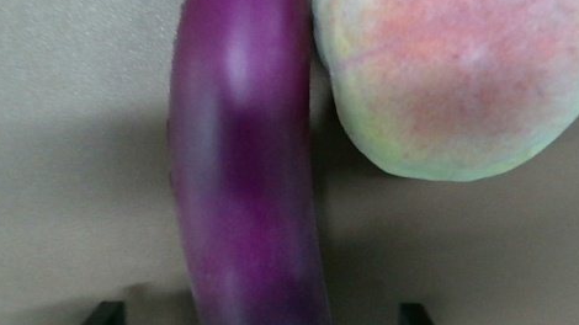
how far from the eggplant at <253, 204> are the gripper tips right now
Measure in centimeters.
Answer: Roughly 6.0 cm.
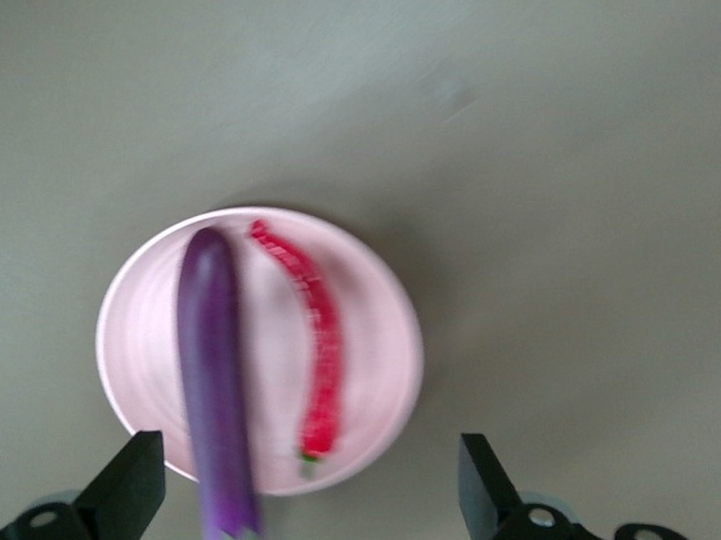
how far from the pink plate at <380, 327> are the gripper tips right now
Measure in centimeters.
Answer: Roughly 15.4 cm.
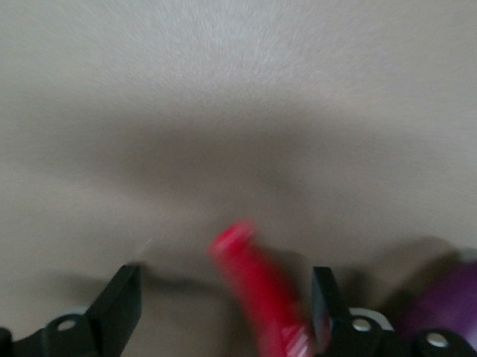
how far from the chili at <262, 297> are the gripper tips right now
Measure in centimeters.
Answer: Roughly 3.2 cm.
